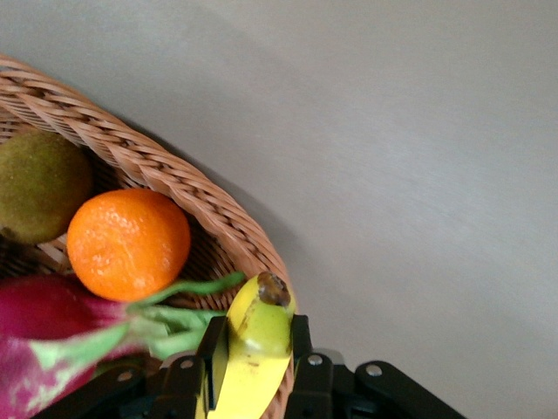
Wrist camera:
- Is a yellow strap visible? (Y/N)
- N
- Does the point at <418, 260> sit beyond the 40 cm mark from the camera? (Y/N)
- N
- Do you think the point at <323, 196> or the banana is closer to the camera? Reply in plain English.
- Depth-wise, of the point at <323, 196> and the banana, the nearer is the banana.
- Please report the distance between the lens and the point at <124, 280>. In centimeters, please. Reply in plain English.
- Along the camera's viewing axis, the point at <124, 280> is 19.8 cm out.
